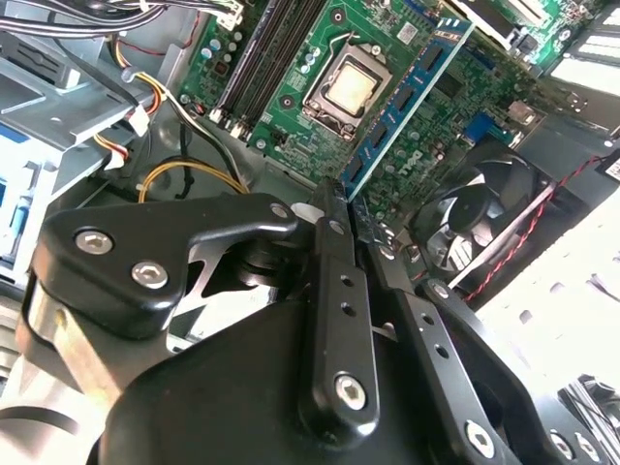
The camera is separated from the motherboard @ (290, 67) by 12 inches.
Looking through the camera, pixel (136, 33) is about 12 inches away.
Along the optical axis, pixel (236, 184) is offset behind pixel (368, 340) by 10 inches.
